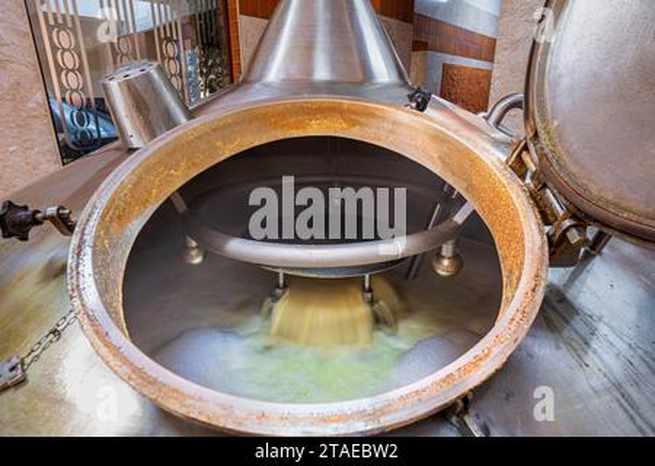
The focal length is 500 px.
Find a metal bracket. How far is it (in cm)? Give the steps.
Position in the image: (550, 211)
Edges: (514, 144), (578, 261)
Apparent size = sqrt((578 - 514)^2 + (261 - 144)^2) = 133 px
Actual size ≈ 15.9 cm
Distance from the camera = focal length * actual size / apparent size = 500 * 15.9 / 133 = 59.8 cm
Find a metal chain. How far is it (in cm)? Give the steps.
Position in the image: (48, 340)
Edges: (24, 370), (73, 310)
Apparent size = sqrt((73 - 24)^2 + (370 - 310)^2) = 77 px
Actual size ≈ 8.7 cm
Distance from the camera = focal length * actual size / apparent size = 500 * 8.7 / 77 = 56.5 cm
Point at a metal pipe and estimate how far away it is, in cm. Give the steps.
Position in the image: (323, 251)
Edges: (201, 245), (454, 236)
Apparent size = sqrt((454 - 201)^2 + (245 - 236)^2) = 253 px
Actual size ≈ 39.9 cm
Distance from the camera = focal length * actual size / apparent size = 500 * 39.9 / 253 = 78.9 cm
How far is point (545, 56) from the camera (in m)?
0.608
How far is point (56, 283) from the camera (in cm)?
64.3
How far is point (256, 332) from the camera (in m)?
1.017
